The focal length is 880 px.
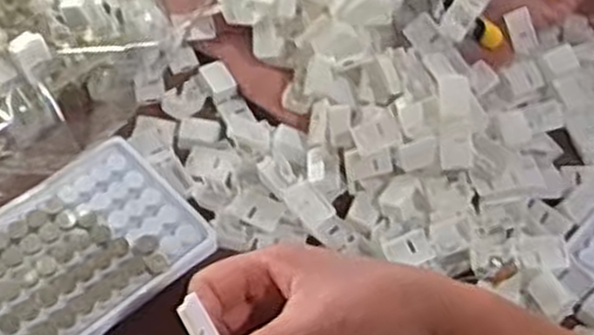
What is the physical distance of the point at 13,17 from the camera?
558 millimetres

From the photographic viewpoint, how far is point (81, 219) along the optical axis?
1.628 ft

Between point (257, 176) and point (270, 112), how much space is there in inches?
1.95

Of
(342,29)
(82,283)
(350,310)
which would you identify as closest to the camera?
(350,310)

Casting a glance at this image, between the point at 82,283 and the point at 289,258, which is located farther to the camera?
the point at 82,283

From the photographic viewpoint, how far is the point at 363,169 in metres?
0.531

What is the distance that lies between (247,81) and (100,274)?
0.165m

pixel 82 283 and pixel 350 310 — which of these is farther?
pixel 82 283

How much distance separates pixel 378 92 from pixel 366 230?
87mm

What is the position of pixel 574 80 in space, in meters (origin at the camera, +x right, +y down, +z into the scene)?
(0.186, -0.058, 0.589)

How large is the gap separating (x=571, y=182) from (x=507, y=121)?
5.6 cm

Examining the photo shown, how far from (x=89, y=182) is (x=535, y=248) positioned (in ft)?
0.859

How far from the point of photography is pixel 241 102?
1.885 ft

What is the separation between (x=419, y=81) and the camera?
0.540m

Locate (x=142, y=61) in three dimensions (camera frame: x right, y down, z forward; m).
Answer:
(-0.103, -0.071, 0.591)

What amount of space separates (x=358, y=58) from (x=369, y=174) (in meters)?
0.070

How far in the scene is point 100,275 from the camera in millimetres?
485

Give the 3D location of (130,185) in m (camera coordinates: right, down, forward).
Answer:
(-0.097, 0.010, 0.520)

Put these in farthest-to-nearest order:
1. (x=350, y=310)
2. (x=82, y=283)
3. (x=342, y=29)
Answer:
(x=342, y=29)
(x=82, y=283)
(x=350, y=310)

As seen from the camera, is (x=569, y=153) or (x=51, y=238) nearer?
(x=51, y=238)

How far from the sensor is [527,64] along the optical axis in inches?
22.87

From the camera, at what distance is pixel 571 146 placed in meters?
0.581

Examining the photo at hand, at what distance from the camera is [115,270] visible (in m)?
0.486
